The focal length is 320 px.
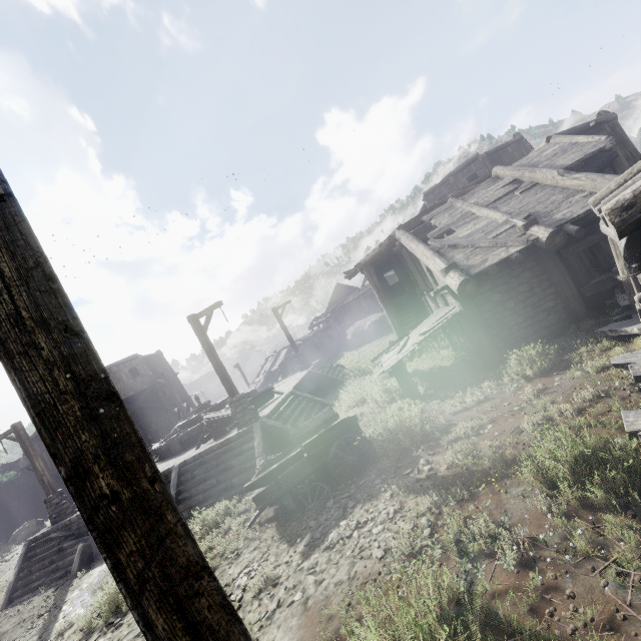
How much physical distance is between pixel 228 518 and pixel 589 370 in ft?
30.1

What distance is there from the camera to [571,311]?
917 cm

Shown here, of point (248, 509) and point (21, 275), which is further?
point (248, 509)

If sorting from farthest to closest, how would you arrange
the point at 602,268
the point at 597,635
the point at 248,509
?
the point at 602,268 → the point at 248,509 → the point at 597,635

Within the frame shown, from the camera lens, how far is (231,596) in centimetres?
566

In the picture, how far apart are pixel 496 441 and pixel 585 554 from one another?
105 inches

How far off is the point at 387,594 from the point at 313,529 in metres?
2.52

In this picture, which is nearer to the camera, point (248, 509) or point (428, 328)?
point (248, 509)

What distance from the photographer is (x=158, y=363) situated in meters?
32.3

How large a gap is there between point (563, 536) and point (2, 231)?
5.51m

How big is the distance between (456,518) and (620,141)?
1663cm

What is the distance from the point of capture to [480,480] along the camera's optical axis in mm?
5223

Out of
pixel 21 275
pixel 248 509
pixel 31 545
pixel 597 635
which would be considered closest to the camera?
pixel 21 275

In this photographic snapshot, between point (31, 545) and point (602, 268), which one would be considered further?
point (31, 545)

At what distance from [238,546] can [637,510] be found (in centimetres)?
717

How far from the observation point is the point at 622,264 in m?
7.09

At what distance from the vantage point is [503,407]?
6996mm

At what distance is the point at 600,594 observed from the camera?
2.97 metres

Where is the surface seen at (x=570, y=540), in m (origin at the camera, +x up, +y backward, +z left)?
(-2.45, -3.58, -2.79)

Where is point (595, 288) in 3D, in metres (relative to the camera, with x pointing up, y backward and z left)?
(0.90, -9.14, -7.84)

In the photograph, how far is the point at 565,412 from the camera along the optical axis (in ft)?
18.6

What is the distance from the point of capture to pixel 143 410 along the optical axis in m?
30.0

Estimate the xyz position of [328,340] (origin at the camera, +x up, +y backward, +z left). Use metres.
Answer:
(-2.17, -35.69, -0.84)
